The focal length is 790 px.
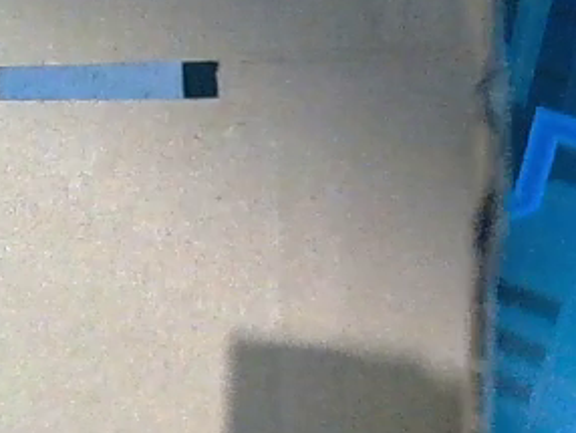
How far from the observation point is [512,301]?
51.5 centimetres

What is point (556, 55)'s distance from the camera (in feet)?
1.35

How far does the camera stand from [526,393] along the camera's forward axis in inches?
21.75

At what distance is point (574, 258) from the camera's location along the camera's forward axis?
1.546 ft

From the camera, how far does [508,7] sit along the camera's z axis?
0.41 m

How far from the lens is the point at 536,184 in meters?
0.46
